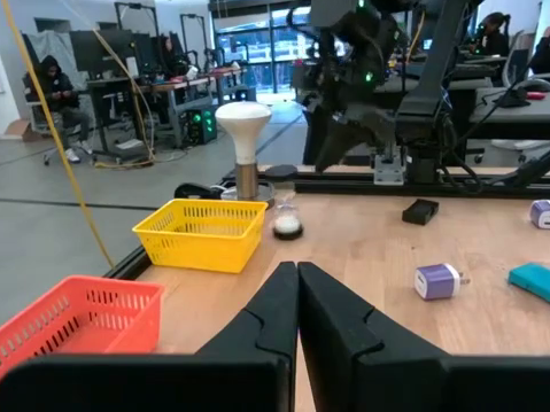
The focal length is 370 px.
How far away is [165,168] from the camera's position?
3.765m

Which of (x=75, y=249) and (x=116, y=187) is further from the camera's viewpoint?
(x=116, y=187)

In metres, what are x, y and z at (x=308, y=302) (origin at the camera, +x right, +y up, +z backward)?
(0.008, -0.022, -0.086)

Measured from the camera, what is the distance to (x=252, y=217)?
531 millimetres

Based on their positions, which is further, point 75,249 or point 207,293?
point 75,249

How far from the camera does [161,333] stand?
1.188ft

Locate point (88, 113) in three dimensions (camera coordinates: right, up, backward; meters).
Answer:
(-2.079, 1.038, -4.054)

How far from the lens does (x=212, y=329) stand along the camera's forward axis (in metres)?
0.364

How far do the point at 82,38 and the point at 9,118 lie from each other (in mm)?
2732

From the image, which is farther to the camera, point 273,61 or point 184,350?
point 273,61

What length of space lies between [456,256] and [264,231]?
260 millimetres

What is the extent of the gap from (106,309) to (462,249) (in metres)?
0.424

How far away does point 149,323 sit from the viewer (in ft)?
1.064

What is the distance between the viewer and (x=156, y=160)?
4.078 metres

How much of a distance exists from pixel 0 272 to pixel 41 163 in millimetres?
2700

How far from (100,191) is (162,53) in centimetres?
176.4

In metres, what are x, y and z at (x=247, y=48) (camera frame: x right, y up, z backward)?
(-0.344, 1.938, -4.578)

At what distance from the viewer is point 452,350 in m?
0.324

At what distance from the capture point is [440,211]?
23.27 inches

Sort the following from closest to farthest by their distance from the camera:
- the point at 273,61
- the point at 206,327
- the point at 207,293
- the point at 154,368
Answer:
the point at 154,368, the point at 206,327, the point at 207,293, the point at 273,61

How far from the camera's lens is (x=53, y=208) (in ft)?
9.637

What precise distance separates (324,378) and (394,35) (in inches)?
18.85

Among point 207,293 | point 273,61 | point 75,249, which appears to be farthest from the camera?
point 273,61
